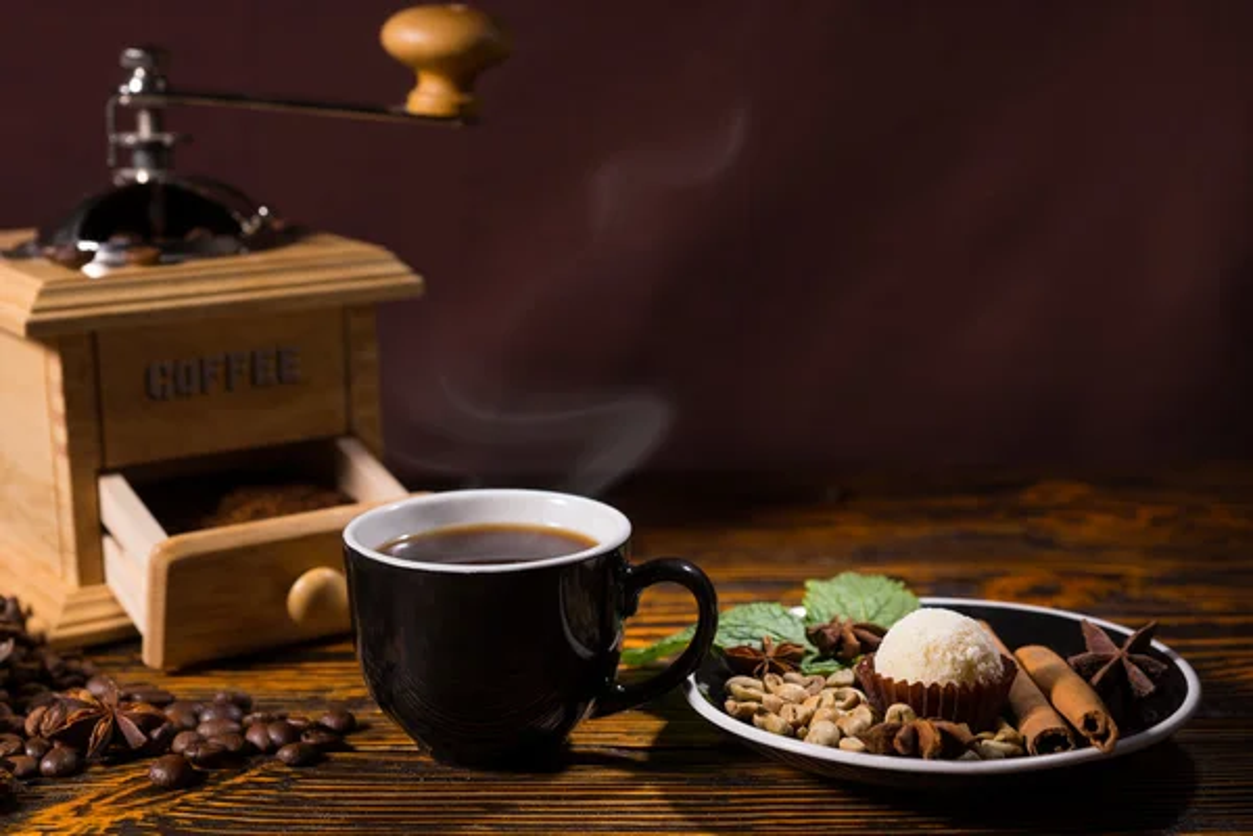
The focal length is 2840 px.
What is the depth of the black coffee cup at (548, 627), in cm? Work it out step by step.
Opposite edges: (351, 623), (717, 623)
Real size ≈ 10.8 cm
Size in the image = 717 - 351 = 366 px
Depth = focal length × real size / size in the image = 2840 × 10.8 / 366 = 83.8 cm
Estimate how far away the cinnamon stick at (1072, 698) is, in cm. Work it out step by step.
Opposite edges: (1020, 647), (1114, 747)
Real size ≈ 4.0 cm
Size in the image = √((1114 - 1020)² + (747 - 647)²) = 137 px
Depth = focal length × real size / size in the image = 2840 × 4.0 / 137 = 82.9 cm
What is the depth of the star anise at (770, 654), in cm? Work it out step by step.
Opposite edges: (726, 663), (807, 650)
Real size ≈ 2.6 cm
Size in the image = √((807 - 726)² + (663 - 650)²) = 82 px
Depth = focal length × real size / size in the image = 2840 × 2.6 / 82 = 90.0 cm
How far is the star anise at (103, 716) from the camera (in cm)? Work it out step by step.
Opposite edges: (50, 701), (152, 746)
Real size ≈ 3.4 cm
Size in the image = √((152 - 50)² + (746 - 701)²) = 111 px
Depth = focal length × real size / size in the image = 2840 × 3.4 / 111 = 87.0 cm
